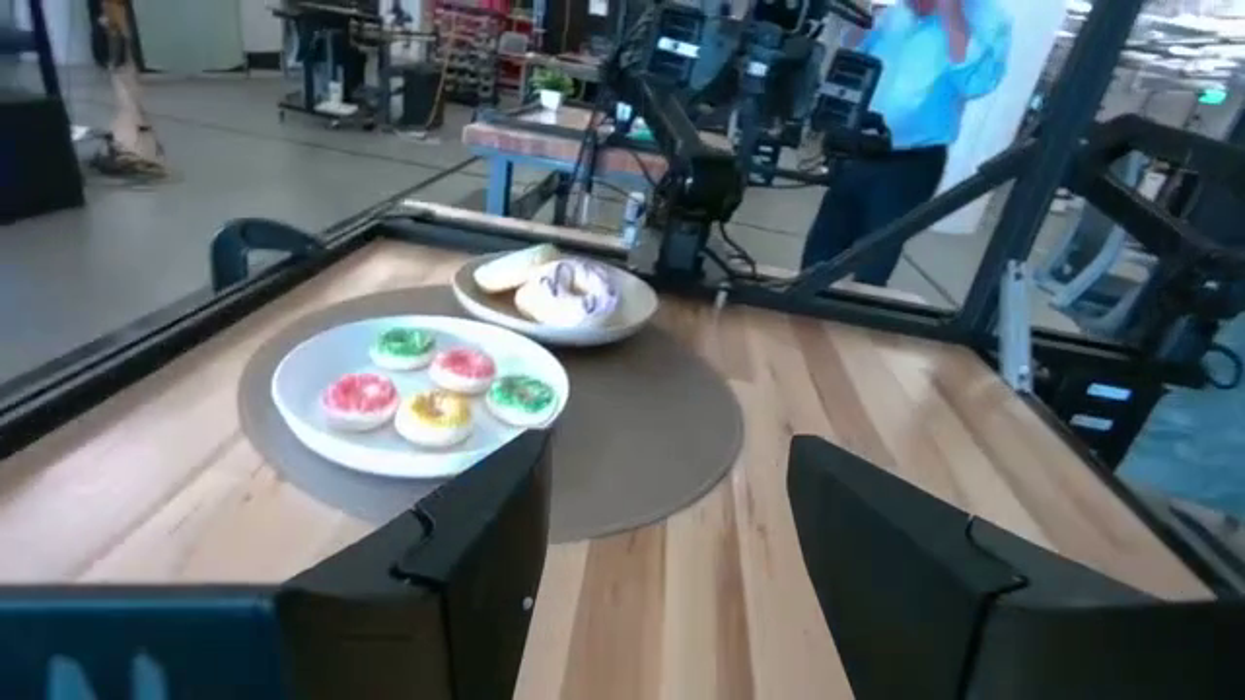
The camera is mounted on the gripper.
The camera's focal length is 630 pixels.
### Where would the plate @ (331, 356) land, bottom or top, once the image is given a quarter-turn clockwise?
top

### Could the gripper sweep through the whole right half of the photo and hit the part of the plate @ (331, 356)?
no

